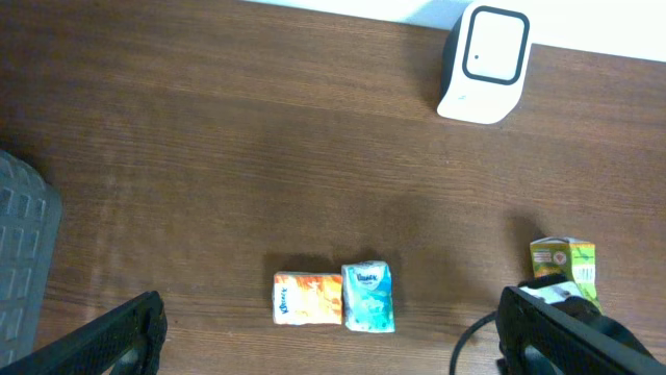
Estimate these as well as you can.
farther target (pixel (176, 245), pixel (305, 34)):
pixel (305, 34)
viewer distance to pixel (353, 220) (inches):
16.4
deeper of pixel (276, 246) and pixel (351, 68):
pixel (351, 68)
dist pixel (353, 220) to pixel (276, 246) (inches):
3.9
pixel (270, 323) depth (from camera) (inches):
15.0
